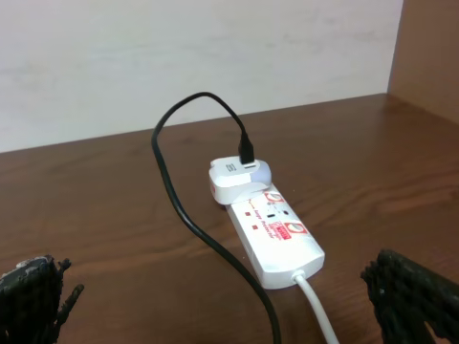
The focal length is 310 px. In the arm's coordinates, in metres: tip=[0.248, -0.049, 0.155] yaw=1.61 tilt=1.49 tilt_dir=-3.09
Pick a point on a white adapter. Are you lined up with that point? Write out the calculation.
White adapter: pixel (234, 177)
Where the gripper would land, going straight down: below the image
Offset right in the image ≈ 0.018 m
Offset up in the image ≈ 0.227 m
Image right, in the arm's axes = (cos(yaw), sin(yaw)) = (cos(1.61), sin(1.61)) = (-0.039, 0.999)
Image up, in the arm's axes = (-sin(yaw), cos(yaw)) = (-0.999, -0.039)
Move = offset right × image right + offset up × image up = 0.018 × (-0.039, 0.999) + 0.227 × (-0.999, -0.039) = (-0.227, 0.009) m
New position = tip + move = (0.248, -0.049) + (-0.227, 0.009) = (0.021, -0.040) m
Distance to move = √((-0.227)² + 0.009²) = 0.227 m
Lined up (within 0.02 m)? 0.227 ≥ 0.02, so no
